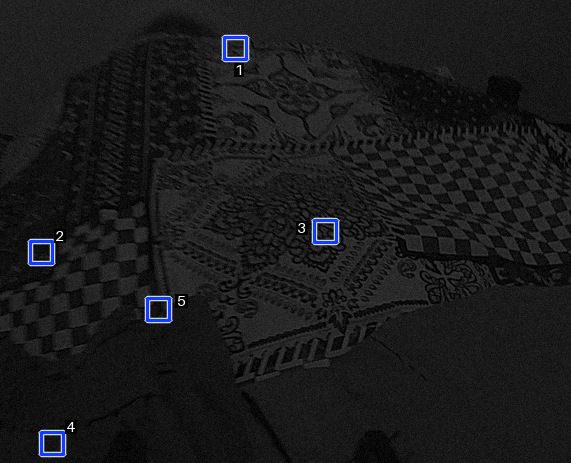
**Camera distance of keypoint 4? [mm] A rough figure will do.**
208

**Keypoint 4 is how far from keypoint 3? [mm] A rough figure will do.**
222

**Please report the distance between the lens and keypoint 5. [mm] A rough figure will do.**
315

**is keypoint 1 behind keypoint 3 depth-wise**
Yes

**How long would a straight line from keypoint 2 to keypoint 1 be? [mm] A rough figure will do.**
371

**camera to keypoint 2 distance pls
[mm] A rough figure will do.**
372

